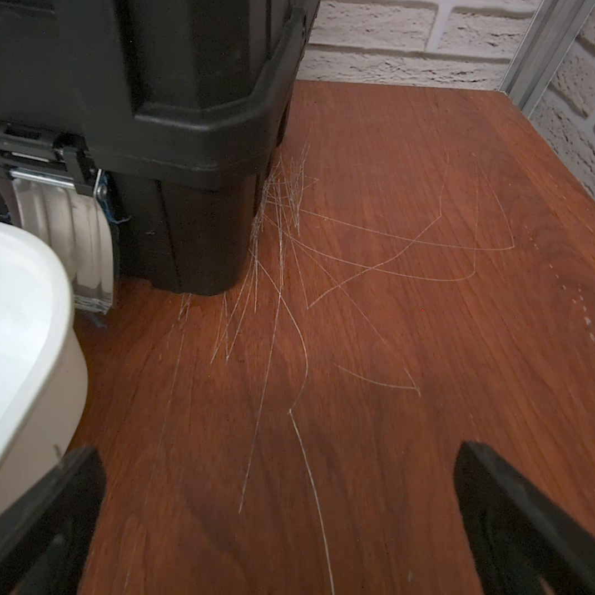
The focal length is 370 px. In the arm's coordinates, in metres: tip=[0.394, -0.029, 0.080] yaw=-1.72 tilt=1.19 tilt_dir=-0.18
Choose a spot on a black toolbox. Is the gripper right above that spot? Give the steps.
Black toolbox: at (112, 43)
Going straight down, the gripper lands at: (270, 518)
Error right in the image ≈ -0.054 m
Error up in the image ≈ 0.083 m
Image right, in the arm's axes = (cos(yaw), sin(yaw)) = (cos(-1.72), sin(-1.72)) = (-0.149, -0.989)
Image up, in the arm's axes = (-sin(yaw), cos(yaw)) = (0.989, -0.149)
Move = error right × image right + error up × image up = -0.054 × (-0.149, -0.989) + 0.083 × (0.989, -0.149) = (0.090, 0.041) m
Goal = tip + move = (0.394, -0.029) + (0.090, 0.041) = (0.484, 0.012) m
Length of the move = √(0.090² + 0.041²) = 0.099 m
Lined up (within 0.02 m)? 0.099 ≥ 0.02, so no
